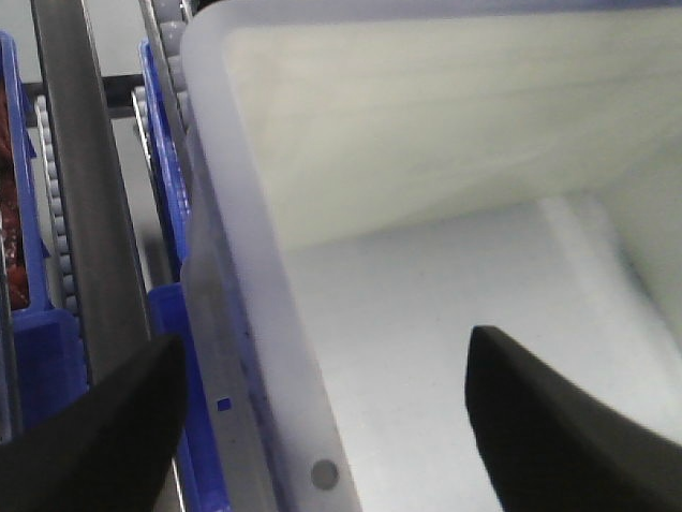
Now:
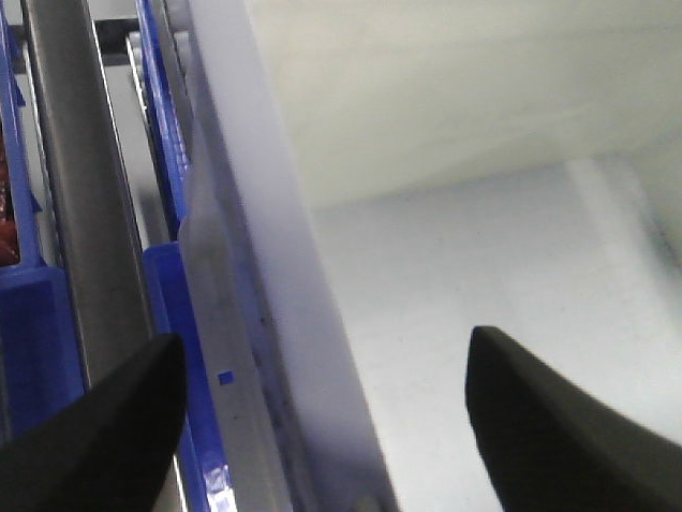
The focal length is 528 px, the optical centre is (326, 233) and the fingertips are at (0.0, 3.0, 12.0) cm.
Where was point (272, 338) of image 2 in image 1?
[255, 348]
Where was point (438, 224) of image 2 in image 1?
[417, 260]
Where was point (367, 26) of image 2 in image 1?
[335, 93]
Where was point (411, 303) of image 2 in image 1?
[395, 333]
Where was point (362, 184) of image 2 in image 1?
[343, 224]
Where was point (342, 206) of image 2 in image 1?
[325, 245]
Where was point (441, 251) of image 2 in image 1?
[422, 284]
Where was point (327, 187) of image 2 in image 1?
[309, 228]
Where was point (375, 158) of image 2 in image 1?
[352, 201]
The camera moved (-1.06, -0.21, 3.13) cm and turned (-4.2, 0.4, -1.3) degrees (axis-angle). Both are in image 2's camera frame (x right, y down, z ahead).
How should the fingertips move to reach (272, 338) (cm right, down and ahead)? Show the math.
Match in image 1: (255, 348)
Lens distortion: small
Corrected for the turn = (255, 348) rotated by (4.2, -0.4, 1.3) degrees = (250, 306)
Parallax in y = 306 - 338 = -32 px
Pixels from centre = 306 - 233 = 73 px
Depth = (focal length * move down - pixels from centre * move ahead) / parallax = (528 * (-0.21) - 73 * 3.13) / (-32) = (-110.88 - 228.49) / (-32) = -339.37 / (-32) = 10.6 cm
Right of the camera = (x - centre x) * depth / focal length = (272 - 326) * 10.6 / 528 = -1.1 cm
Down from the camera = (y - centre y) * depth / focal length = (338 - 233) * 10.6 / 528 = 2.1 cm
Offset = (right, down, depth) - fingertips = (-1.1, 2.1, 10.6) - (0.0, 3.0, 12.0) = (-1.1, -0.9, -1.4) cm
Between the fingers? maybe
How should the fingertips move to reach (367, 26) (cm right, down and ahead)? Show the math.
Match in image 1: (335, 93)
Lens distortion: small
Corrected for the turn = (335, 93) rotated by (4.2, -0.4, 1.3) degrees = (335, 51)
Parallax in x = 335 - 367 = -32 px
Pixels from centre = 335 - 326 = 9 px
Depth = (focal length * move right - pixels from centre * move ahead) / parallax = (528 * (-1.06) - 9 * 3.13) / (-32) = (-559.68 - 28.17) / (-32) = -587.85 / (-32) = 18.4 cm
Right of the camera = (x - centre x) * depth / focal length = (367 - 326) * 18.4 / 528 = 1.4 cm
Down from the camera = (y - centre y) * depth / focal length = (26 - 233) * 18.4 / 528 = -7.2 cm
Offset = (right, down, depth) - fingertips = (1.4, -7.2, 18.4) - (0.0, 3.0, 12.0) = (1.4, -10.2, 6.4) cm
Between the fingers? no
